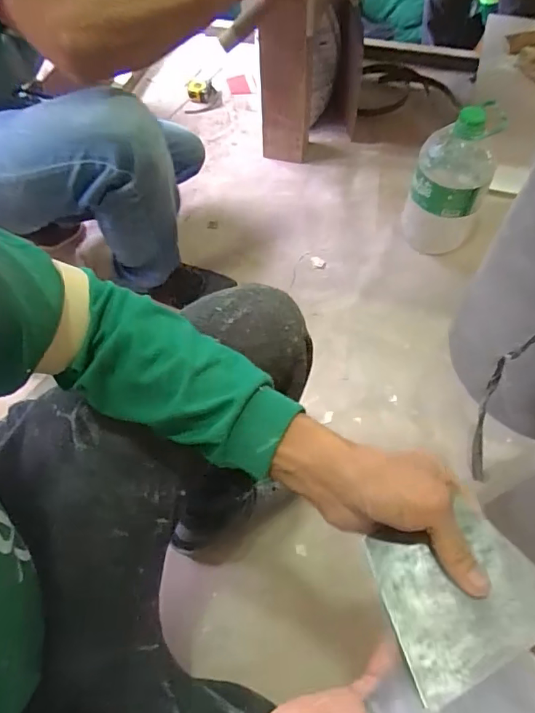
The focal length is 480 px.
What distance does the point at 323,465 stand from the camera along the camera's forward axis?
1.062 ft

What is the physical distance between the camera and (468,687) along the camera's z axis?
280mm

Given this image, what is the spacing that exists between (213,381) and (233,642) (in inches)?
21.23

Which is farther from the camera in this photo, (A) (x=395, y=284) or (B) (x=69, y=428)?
(A) (x=395, y=284)

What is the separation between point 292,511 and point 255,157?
35.68 inches

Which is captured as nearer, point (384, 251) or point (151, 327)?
point (151, 327)

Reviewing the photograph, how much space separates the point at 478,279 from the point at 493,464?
1.062ft

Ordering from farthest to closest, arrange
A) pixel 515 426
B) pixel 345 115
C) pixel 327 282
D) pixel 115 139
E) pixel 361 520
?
1. pixel 345 115
2. pixel 327 282
3. pixel 515 426
4. pixel 115 139
5. pixel 361 520

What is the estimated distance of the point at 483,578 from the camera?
302 mm

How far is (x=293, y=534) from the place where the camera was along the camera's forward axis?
30.22 inches

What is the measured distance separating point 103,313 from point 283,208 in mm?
854

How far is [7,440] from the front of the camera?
44.1cm

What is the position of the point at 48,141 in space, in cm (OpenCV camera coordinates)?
(-27.9, -27.4, 60.5)

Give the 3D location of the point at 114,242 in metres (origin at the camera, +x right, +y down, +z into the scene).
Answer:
(-0.233, -0.174, 0.729)

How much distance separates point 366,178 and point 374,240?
23.3 cm

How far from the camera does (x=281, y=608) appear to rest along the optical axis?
0.733m

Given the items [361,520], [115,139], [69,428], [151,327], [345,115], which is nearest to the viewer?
[361,520]

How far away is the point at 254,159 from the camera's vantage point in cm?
124.3

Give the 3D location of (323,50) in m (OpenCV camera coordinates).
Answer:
(0.133, -0.732, 1.117)

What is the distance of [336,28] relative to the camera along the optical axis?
1103 millimetres

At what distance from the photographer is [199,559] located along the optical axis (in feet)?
2.518

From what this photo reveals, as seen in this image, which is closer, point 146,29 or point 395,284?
point 146,29

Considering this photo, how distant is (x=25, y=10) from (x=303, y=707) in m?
0.659
